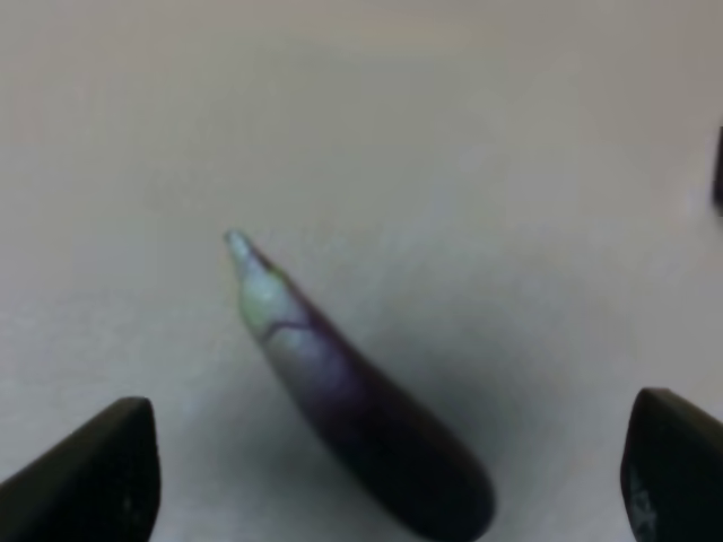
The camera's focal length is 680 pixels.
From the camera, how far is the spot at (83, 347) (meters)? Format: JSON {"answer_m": 0.225}
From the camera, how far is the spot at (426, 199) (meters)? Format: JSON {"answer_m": 0.247}
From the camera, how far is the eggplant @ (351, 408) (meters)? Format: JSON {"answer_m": 0.250}
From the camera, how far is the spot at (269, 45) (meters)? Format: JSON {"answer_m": 0.225}
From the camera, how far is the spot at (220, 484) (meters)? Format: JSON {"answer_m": 0.244}
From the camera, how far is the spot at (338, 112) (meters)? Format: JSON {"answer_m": 0.234}
